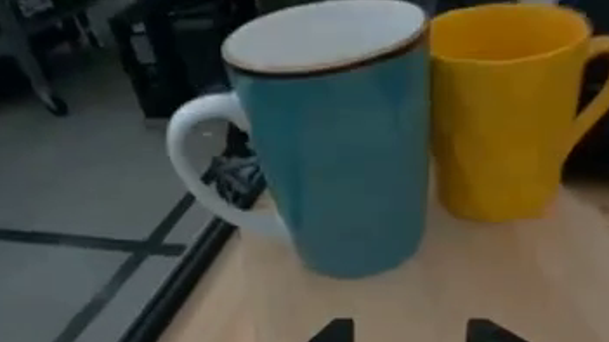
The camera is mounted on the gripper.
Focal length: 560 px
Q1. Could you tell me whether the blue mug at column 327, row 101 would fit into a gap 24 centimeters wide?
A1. yep

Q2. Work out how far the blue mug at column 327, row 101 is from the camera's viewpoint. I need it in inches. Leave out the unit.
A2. 8.8

